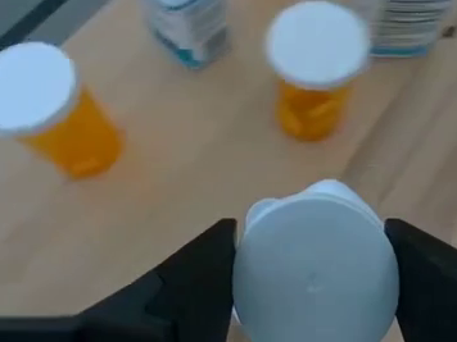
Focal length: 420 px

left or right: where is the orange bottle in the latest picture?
left

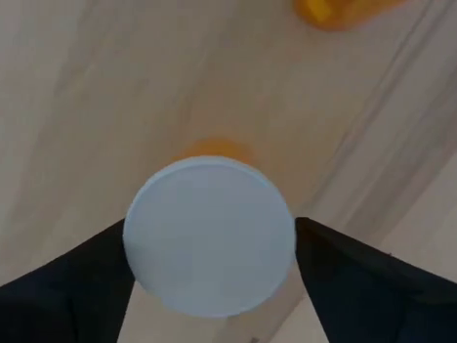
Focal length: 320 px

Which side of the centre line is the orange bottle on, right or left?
right

